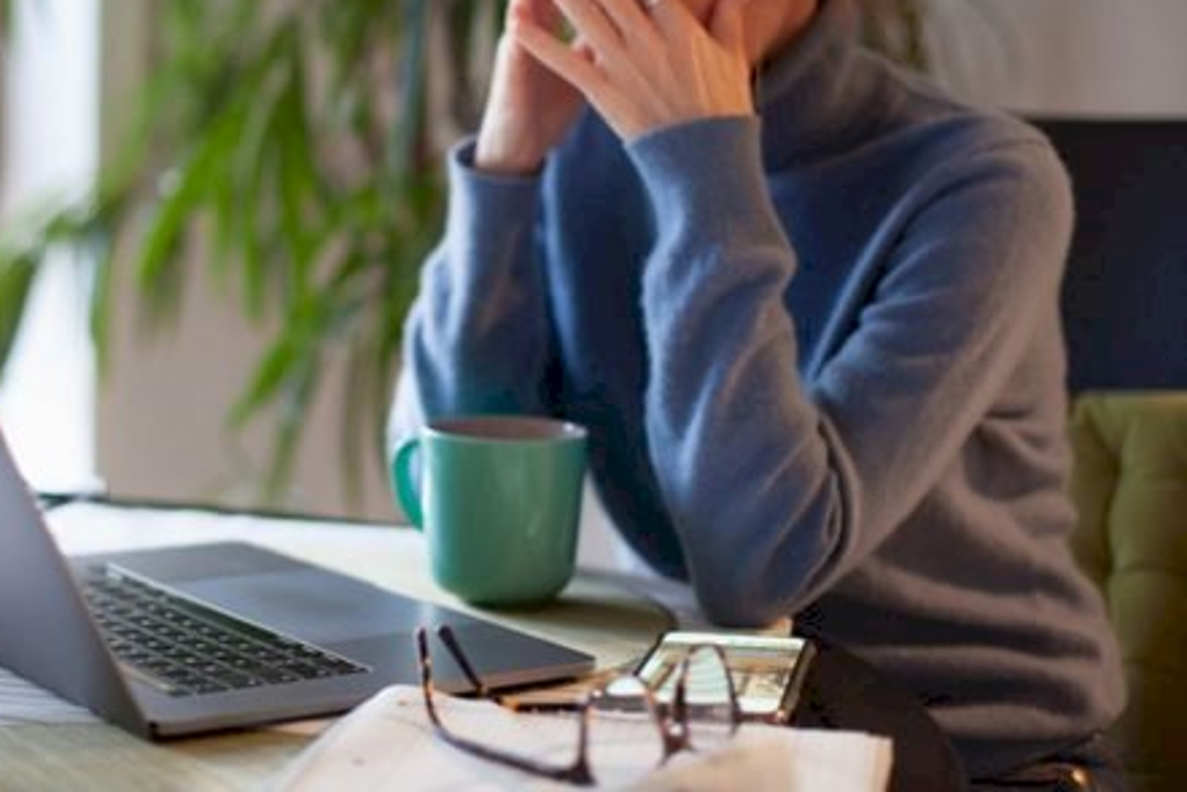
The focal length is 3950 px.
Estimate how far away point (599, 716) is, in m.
1.729
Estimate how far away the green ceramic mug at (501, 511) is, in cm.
204.2
